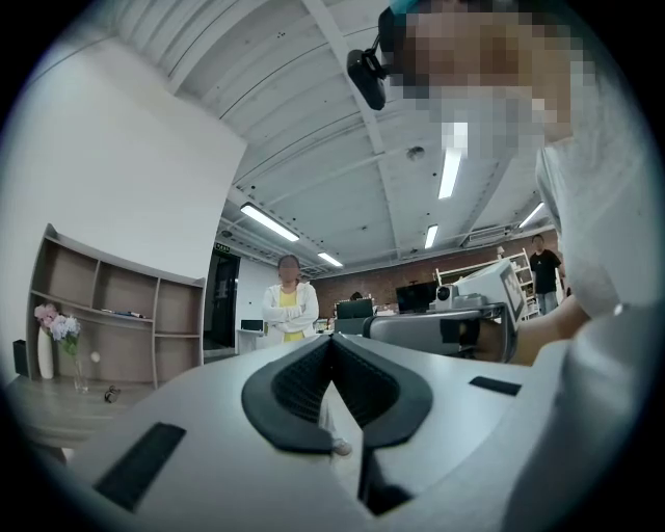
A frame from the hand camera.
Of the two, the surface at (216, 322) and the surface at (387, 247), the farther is the surface at (387, 247).
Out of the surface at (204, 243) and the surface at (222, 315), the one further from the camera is the surface at (222, 315).
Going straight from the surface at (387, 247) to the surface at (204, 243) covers 4.39 m.
